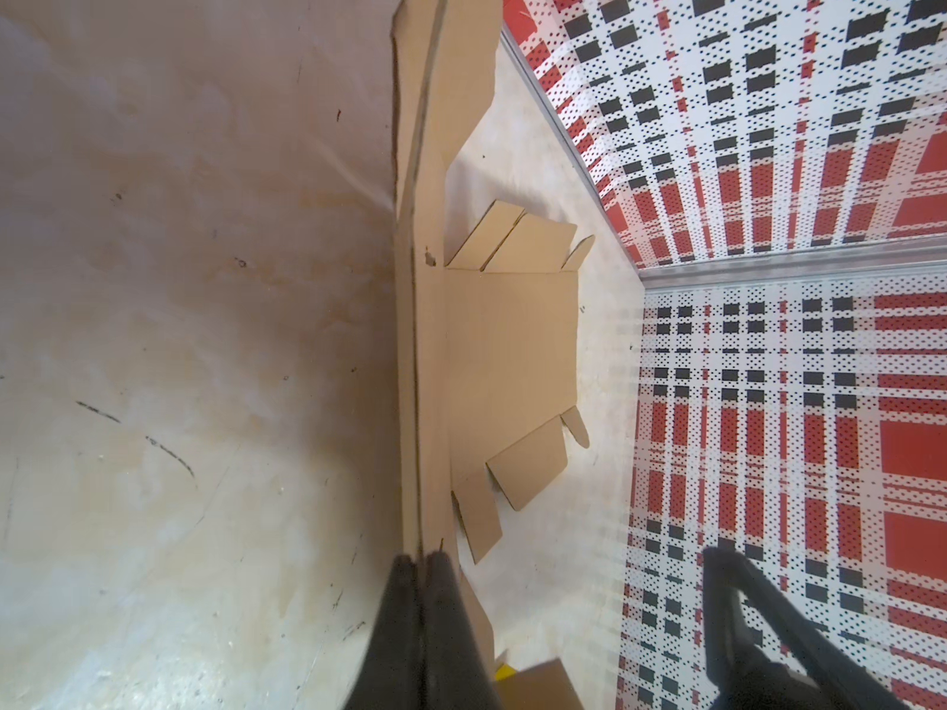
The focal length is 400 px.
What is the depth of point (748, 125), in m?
0.455
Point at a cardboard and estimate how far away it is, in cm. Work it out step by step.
Position in the image: (512, 270)
Edges: (513, 507), (520, 207)
Size in pixels = √((520 - 513)² + (507 - 207)²) = 300 px
Real size ≈ 23.4 cm
Depth = focal length × real size / size in pixels = 400 × 23.4 / 300 = 31.2 cm
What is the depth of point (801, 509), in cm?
59.9
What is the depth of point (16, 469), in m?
0.122
